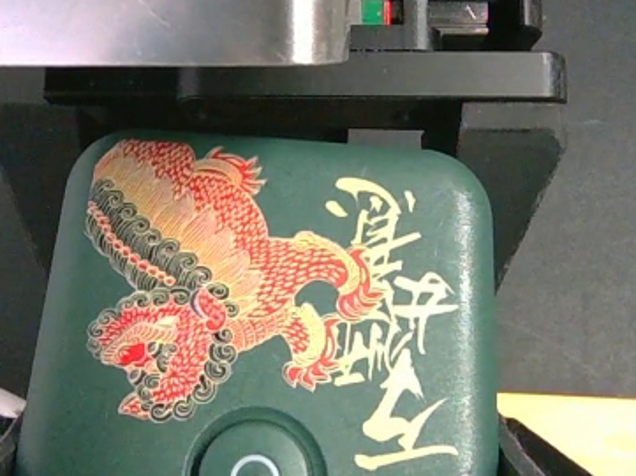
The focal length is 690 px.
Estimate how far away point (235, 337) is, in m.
0.08
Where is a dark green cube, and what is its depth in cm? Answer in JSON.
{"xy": [259, 425], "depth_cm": 7.9}
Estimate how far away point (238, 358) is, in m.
0.08
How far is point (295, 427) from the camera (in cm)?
8.0
